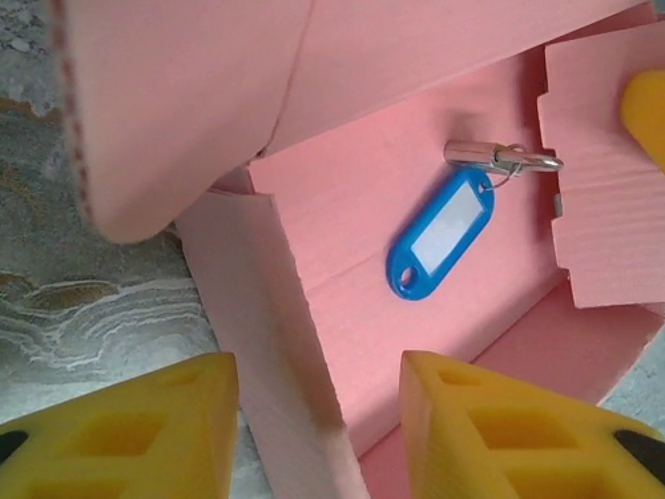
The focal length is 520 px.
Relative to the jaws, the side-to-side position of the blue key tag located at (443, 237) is 39 millimetres right.
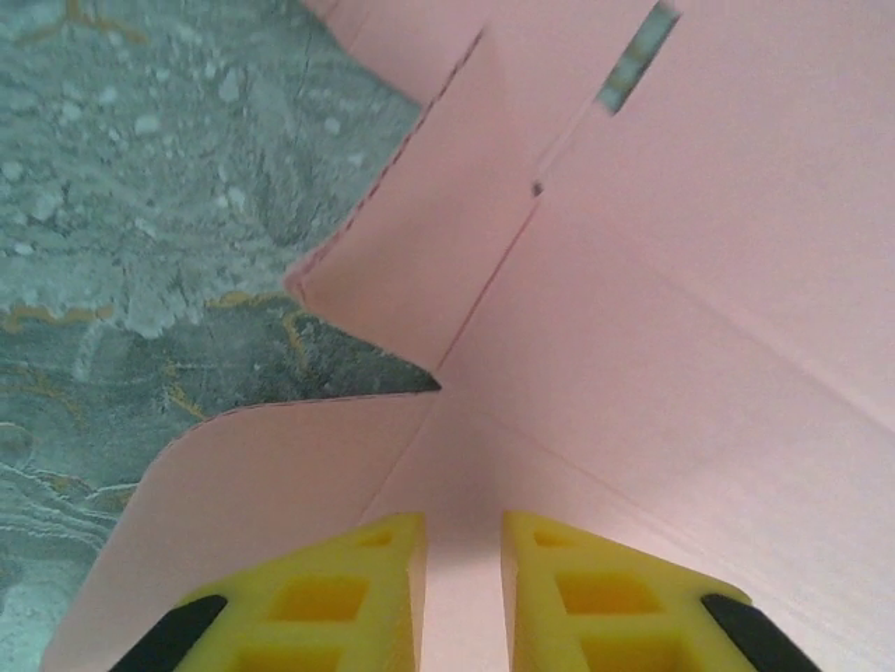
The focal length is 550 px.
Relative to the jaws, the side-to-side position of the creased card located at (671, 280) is 39 millimetres right.
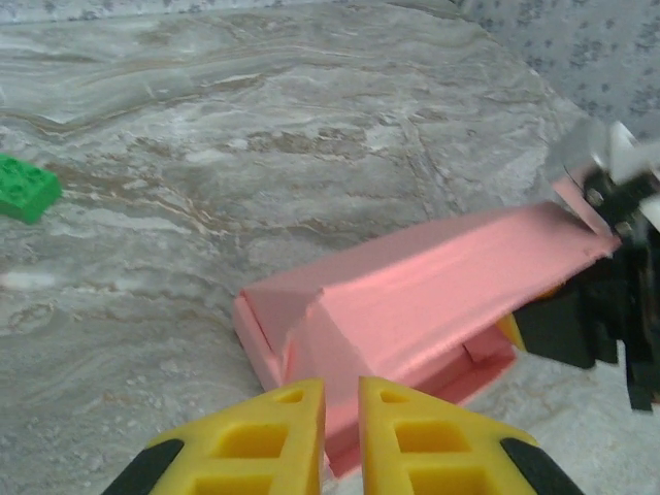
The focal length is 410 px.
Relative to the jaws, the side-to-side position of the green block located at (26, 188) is 201 millimetres left.
